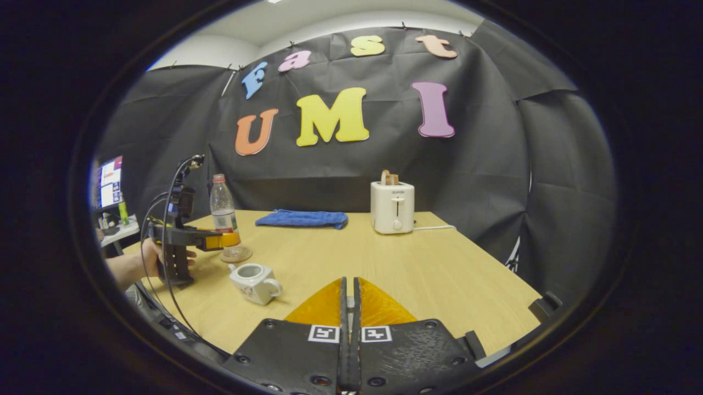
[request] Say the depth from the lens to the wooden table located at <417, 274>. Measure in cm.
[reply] about 28.8 centimetres
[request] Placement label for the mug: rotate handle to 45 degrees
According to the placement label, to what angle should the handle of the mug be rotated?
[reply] 45 degrees
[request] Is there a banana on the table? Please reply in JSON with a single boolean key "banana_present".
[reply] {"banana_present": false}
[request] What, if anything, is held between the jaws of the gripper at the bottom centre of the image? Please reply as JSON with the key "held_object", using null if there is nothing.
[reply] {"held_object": null}
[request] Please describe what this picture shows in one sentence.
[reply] A wide-angle view from a gripper shows a wooden table with a white toaster, a blue cloth, a plastic bottle and a mug, in front of a black curtain with colourful letters, while a hand at the left holds another gripper device.
